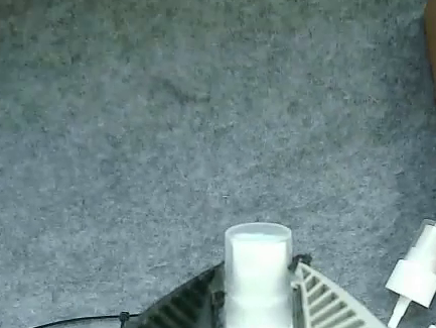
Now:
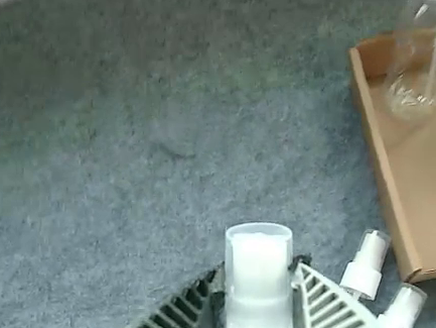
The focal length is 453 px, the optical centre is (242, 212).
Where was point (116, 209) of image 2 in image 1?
[107, 161]
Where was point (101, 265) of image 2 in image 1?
[89, 232]
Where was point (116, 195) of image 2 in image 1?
[106, 143]
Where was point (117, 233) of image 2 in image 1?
[108, 194]
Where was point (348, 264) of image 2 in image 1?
[399, 262]
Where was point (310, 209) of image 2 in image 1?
[355, 183]
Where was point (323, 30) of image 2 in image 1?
out of view
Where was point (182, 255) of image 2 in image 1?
[190, 228]
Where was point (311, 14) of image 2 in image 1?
out of view
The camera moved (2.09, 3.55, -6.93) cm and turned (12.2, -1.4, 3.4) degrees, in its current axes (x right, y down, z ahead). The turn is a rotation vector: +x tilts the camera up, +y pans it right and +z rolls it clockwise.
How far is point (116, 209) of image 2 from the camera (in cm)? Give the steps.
Match in image 1: (107, 161)
Lens distortion: small
Corrected for the turn = (107, 161) rotated by (-12.2, 1.4, -3.4) degrees = (119, 266)
Disparity in y = 266 − 209 = 57 px
Pixels from centre = 266 − 212 = 54 px
Depth = (focal length × move down − pixels from centre × move ahead) ÷ disparity = (453 × 3.55 − 54 × (-6.93)) ÷ 57 = (1608.15 − (-374.22)) ÷ 57 = 1982.37 ÷ 57 = 34.8 cm
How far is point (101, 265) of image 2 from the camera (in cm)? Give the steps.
Match in image 1: (89, 232)
Lens distortion: small
Corrected for the turn = (89, 232) rotated by (-12.2, 1.4, -3.4) degrees = (101, 340)
Disparity in y = 340 − 265 = 75 px
Pixels from centre = 340 − 212 = 128 px
Depth = (focal length × move down − pixels from centre × move ahead) ÷ disparity = (453 × 3.55 − 128 × (-6.93)) ÷ 75 = (1608.15 − (-887.04)) ÷ 75 = 2495.19 ÷ 75 = 33.3 cm
